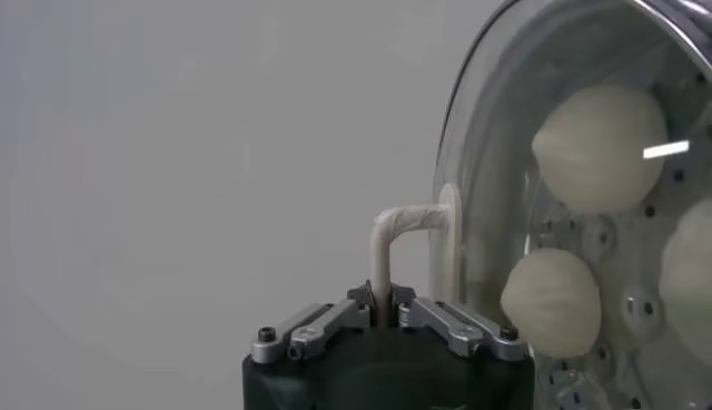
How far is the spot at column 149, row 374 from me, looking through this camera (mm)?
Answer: 491
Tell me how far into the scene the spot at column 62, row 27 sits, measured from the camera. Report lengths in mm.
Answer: 520
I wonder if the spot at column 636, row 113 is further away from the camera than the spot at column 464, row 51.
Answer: no
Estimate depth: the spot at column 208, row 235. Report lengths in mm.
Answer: 497
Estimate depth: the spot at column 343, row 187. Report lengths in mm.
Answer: 500
